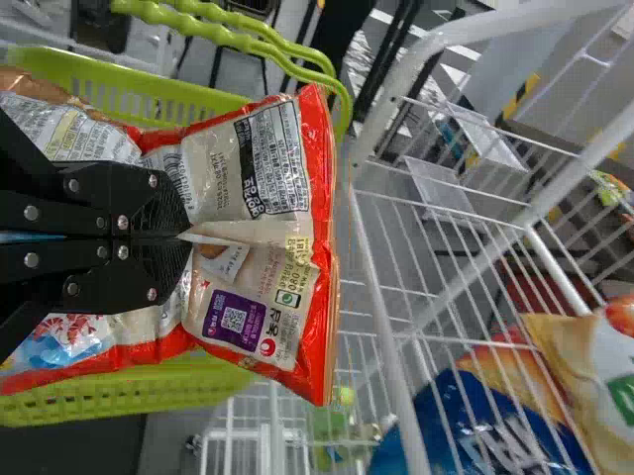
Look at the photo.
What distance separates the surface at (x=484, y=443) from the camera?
approximately 31.3 cm
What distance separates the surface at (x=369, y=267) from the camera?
approximately 33.0 cm
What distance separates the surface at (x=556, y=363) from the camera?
approximately 31.3 cm
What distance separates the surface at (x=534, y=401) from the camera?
approximately 31.2 cm
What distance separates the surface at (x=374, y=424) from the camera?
approximately 66.6 cm
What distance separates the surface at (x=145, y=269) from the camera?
approximately 15.1 cm
